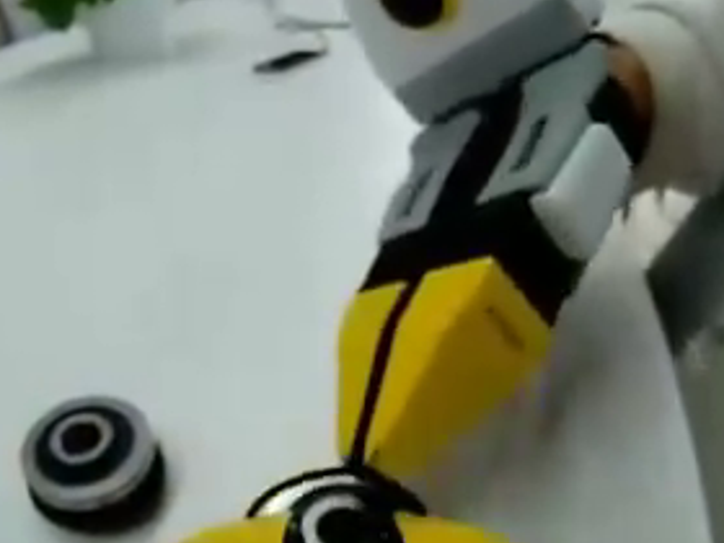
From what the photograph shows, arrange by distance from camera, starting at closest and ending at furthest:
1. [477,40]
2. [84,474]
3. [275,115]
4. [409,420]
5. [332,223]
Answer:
1. [409,420]
2. [84,474]
3. [477,40]
4. [332,223]
5. [275,115]

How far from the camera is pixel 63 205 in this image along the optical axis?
0.31 m

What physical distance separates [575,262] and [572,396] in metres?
0.08

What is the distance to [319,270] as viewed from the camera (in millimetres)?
254

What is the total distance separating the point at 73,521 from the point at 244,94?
0.46 meters

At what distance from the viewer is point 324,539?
0.12 m

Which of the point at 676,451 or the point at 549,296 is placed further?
the point at 676,451

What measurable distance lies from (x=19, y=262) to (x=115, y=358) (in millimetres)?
107

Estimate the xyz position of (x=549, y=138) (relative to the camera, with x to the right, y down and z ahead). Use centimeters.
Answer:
(4.8, -3.4, 13.3)

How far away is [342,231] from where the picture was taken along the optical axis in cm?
28.4

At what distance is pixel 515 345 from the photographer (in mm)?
116

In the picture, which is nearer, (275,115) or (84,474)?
(84,474)

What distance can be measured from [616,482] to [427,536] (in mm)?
89

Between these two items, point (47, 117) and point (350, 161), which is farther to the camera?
point (47, 117)

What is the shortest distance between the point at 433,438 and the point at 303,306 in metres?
0.13

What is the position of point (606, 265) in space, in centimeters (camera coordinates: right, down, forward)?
(12.6, -0.3, 26.5)

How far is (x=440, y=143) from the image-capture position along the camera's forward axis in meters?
0.18

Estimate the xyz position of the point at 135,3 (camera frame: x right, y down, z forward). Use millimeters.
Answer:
(-315, -377, 662)

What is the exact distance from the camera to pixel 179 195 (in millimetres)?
319

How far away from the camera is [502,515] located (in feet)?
0.48

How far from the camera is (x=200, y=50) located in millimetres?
747

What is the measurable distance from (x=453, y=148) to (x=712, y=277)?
160mm

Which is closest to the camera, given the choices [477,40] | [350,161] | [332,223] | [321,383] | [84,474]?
[84,474]
